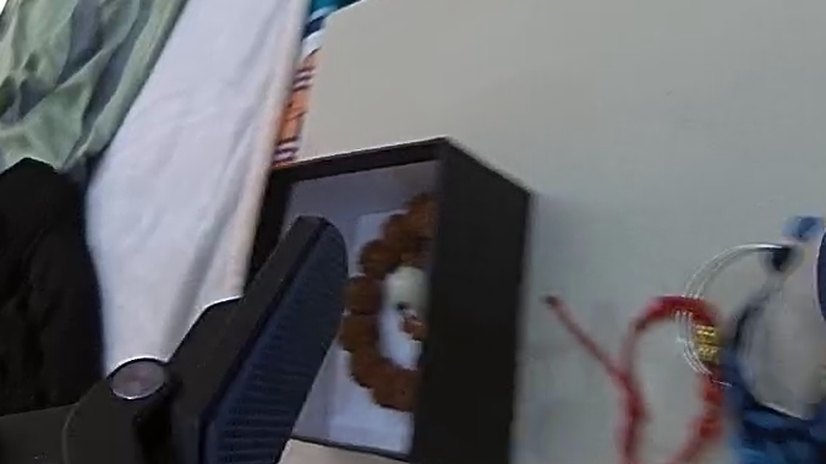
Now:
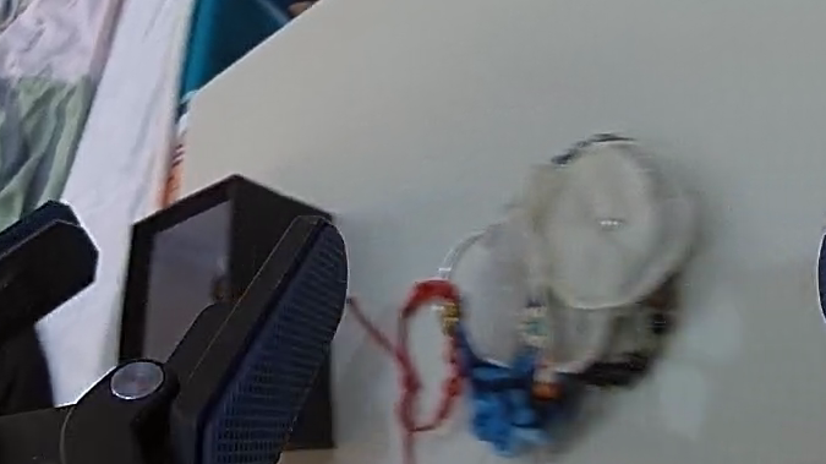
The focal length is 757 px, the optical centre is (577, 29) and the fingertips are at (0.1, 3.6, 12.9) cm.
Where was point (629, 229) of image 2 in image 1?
out of view
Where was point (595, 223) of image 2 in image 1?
out of view
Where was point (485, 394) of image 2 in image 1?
[759, 443]
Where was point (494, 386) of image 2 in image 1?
[774, 435]
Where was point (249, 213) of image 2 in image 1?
[450, 184]
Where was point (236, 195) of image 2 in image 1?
[443, 158]
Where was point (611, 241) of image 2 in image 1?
out of view
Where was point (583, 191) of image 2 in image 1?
out of view
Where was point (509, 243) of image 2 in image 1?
[806, 270]
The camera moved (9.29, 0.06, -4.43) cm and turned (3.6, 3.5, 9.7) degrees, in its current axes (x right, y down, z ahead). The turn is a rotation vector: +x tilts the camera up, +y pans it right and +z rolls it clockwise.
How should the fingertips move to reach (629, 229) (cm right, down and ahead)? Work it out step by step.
In image 1: out of view, so can't triangulate
Estimated depth ≈ 22.6 cm
Right of the camera = (x − centre x) × depth / focal length = (629 − 577) × 22.6 / 757 = 1.6 cm
Down from the camera = (y − centre y) × depth / focal length = (229 − 29) × 22.6 / 757 = 6.0 cm
Offset = (right, down, depth) − fingertips = (1.6, 6.0, 22.6) − (0.1, 3.6, 12.9) = (1.5, 2.4, 9.7) cm
Between the fingers? no
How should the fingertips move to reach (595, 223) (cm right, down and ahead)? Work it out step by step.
In image 1: out of view, so can't triangulate
Estimated depth ≈ 23.1 cm
Right of the camera = (x − centre x) × depth / focal length = (595 − 577) × 23.1 / 757 = 0.5 cm
Down from the camera = (y − centre y) × depth / focal length = (223 − 29) × 23.1 / 757 = 5.9 cm
Offset = (right, down, depth) − fingertips = (0.5, 5.9, 23.1) − (0.1, 3.6, 12.9) = (0.4, 2.3, 10.2) cm
Between the fingers? no
